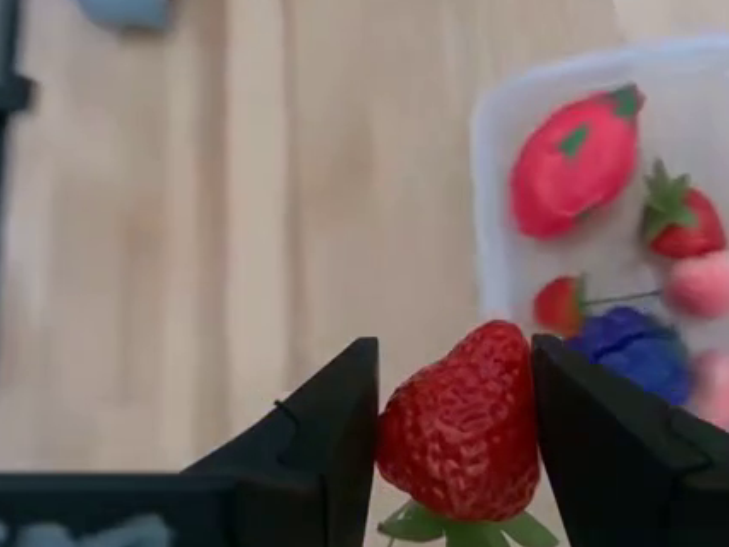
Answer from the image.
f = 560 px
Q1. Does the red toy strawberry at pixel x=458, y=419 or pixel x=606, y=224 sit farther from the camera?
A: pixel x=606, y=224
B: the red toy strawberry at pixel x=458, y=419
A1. A: pixel x=606, y=224

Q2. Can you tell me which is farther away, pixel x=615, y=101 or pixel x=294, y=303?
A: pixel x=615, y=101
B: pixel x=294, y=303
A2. B: pixel x=294, y=303

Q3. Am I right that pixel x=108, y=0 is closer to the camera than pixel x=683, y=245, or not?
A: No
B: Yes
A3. A: No

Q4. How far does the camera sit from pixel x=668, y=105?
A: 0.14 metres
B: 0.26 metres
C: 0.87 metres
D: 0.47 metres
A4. B: 0.26 metres

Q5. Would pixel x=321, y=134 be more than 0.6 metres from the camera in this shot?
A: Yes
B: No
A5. B: No

